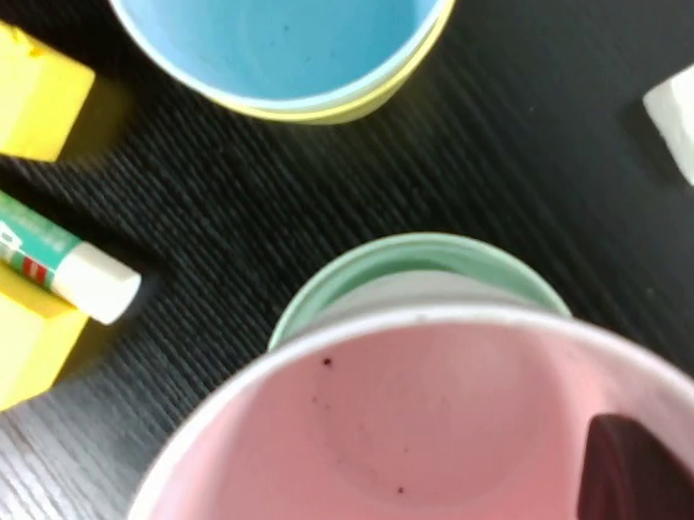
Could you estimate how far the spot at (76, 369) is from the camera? 265mm
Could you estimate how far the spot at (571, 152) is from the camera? 248mm
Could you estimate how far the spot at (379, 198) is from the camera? 254mm
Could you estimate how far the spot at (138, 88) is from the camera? 258mm
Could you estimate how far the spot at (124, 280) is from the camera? 252mm
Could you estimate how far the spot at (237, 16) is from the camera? 242mm
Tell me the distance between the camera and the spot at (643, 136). 246mm
